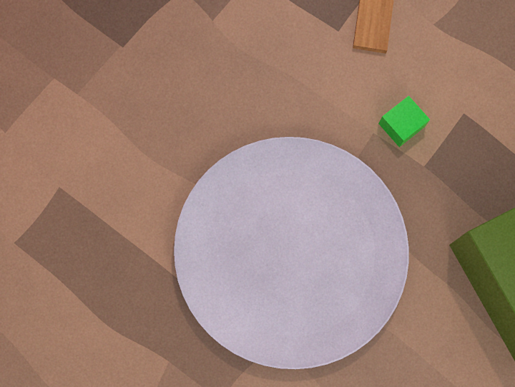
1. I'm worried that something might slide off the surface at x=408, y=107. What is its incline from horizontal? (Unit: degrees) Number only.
0
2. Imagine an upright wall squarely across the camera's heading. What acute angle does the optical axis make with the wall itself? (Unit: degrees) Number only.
15
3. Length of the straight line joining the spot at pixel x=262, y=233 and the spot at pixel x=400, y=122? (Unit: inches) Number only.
5.4
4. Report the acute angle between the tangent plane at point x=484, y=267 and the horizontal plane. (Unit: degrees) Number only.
89
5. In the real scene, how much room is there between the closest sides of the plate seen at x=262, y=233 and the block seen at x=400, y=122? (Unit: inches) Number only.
1.3
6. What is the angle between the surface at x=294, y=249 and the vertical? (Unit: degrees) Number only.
90
